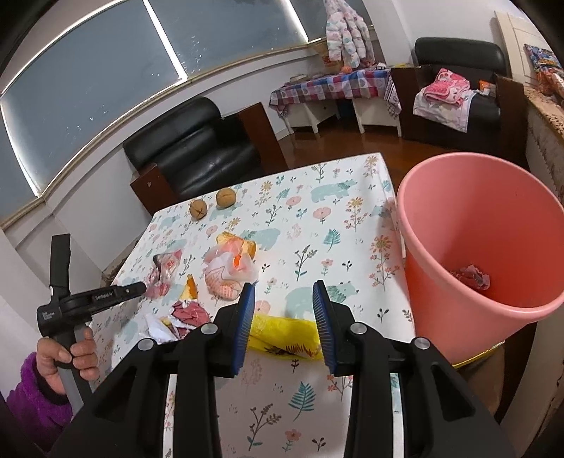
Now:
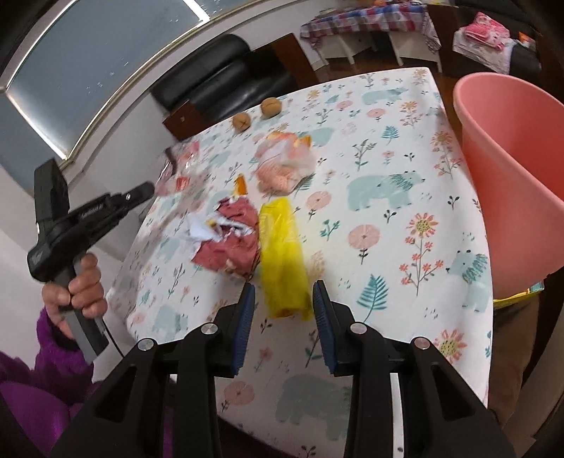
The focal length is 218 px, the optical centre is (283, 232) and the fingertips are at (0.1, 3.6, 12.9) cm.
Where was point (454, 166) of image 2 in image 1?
[388, 276]
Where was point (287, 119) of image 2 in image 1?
[239, 213]
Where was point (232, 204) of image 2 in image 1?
[185, 309]
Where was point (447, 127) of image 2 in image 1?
[388, 228]
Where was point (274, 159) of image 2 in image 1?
[218, 271]
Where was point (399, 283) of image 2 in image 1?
[326, 390]
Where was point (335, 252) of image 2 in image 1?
[271, 360]
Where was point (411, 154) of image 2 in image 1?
[349, 262]
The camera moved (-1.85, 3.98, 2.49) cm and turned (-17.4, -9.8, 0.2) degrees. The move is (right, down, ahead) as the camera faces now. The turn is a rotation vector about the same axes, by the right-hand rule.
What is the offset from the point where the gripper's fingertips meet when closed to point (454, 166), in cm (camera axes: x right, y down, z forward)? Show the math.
In image 1: (388, 276)
Lens distortion: too large to triangulate
Depth ≈ 12.6 cm
Right of the camera ≈ 13.5 cm
Down from the camera ≈ -5.2 cm
Offset = (right, down, depth) - fingertips = (13.5, -5.2, 12.6) - (0.1, 3.6, 12.9) = (13.4, -8.8, -0.3) cm
Between the fingers? no
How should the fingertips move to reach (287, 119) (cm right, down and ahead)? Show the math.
In image 1: (239, 213)
Lens distortion: too large to triangulate
Depth ≈ 30.0 cm
Right of the camera ≈ 0.6 cm
Down from the camera ≈ -17.2 cm
Offset = (right, down, depth) - fingertips = (0.6, -17.2, 30.0) - (0.1, 3.6, 12.9) = (0.5, -20.8, 17.1) cm
Between the fingers? no
